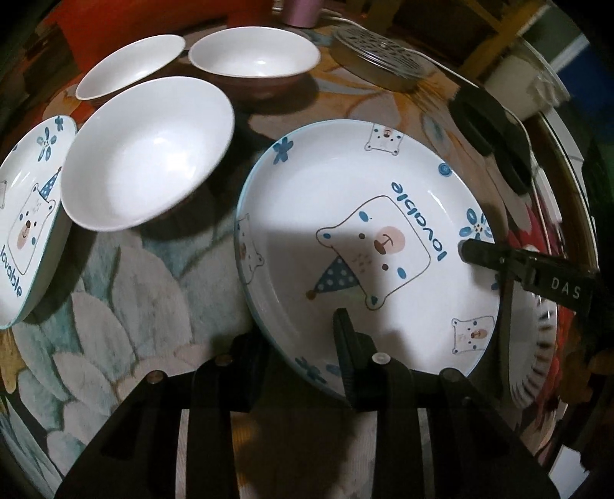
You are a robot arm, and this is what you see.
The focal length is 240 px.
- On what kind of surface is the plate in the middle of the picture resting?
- On a floral-patterned surface.
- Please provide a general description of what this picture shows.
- The picture shows a plate decorated with cartoon bears, surrounded by several plain white bowls and other dishes, with black gripper parts in the foreground.
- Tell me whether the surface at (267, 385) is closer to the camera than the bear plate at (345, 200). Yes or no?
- yes
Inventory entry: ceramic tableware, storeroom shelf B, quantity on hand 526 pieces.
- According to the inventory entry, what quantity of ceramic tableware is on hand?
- The quantity on hand is 526 pieces.
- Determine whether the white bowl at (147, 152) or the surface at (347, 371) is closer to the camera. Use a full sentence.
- In the comparison between the white bowl at (147, 152) and the surface at (347, 371), the closer to the camera is the surface at (347, 371).
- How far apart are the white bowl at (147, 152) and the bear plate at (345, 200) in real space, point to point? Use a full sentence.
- Taking depth into account, the white bowl at (147, 152) and the bear plate at (345, 200) are 14.2 cm apart.
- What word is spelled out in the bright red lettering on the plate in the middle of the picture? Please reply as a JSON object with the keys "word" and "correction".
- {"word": "loveable", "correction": "The lettering is blue, not bright red."}
